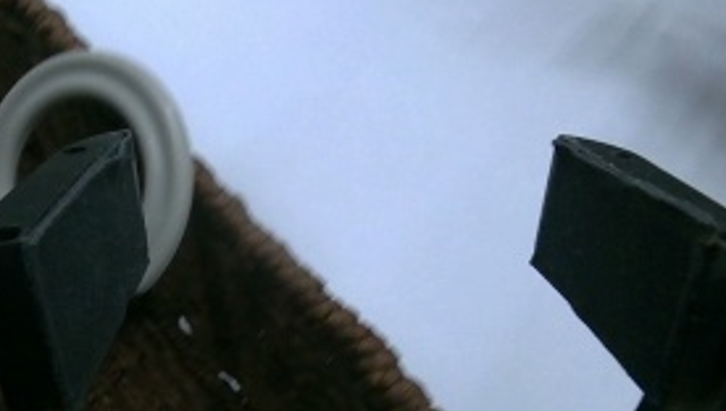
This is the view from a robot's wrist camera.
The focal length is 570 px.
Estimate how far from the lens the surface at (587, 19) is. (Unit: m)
0.436 m
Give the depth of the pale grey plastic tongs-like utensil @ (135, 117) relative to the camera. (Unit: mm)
129 mm
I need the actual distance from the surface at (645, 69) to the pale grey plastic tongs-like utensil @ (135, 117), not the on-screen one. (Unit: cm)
39.5 cm
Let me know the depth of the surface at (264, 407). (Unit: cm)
20.1 cm
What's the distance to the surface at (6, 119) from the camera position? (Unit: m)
0.128 m
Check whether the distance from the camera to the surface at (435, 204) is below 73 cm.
yes
